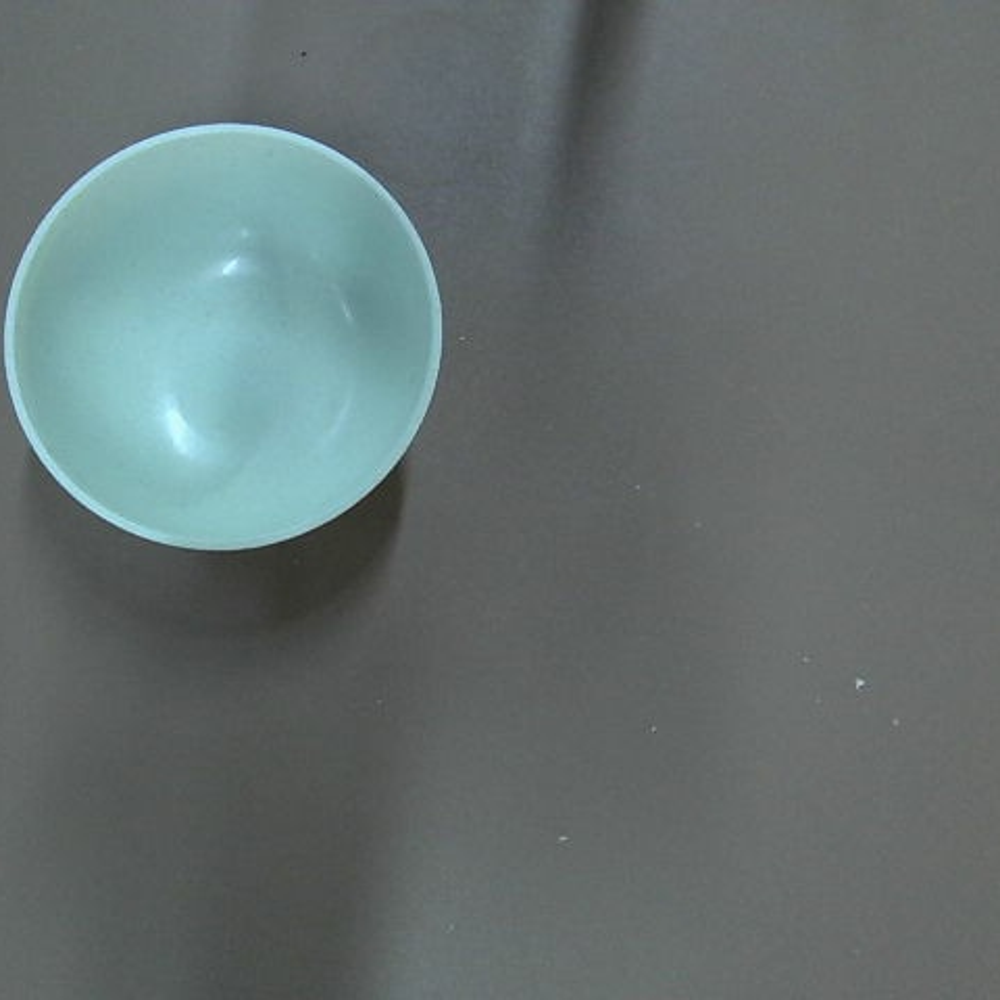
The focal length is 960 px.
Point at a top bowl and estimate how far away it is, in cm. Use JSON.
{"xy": [223, 311], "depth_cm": 35.2}
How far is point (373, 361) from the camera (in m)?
0.332
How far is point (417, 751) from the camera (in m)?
0.335
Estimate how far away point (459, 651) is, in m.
0.339
